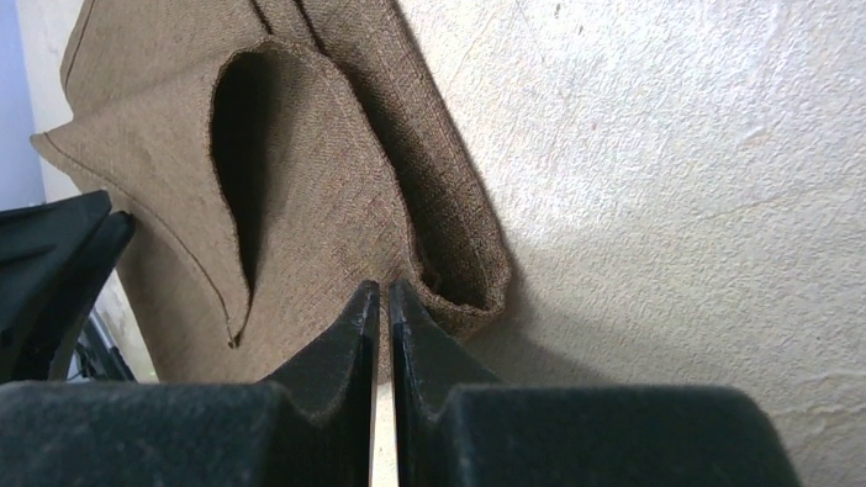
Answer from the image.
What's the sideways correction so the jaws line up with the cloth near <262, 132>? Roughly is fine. left: 4 centimetres
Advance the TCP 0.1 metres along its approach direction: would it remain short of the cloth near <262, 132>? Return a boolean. false
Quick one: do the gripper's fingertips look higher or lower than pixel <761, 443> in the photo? higher
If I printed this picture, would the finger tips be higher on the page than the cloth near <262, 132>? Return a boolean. false
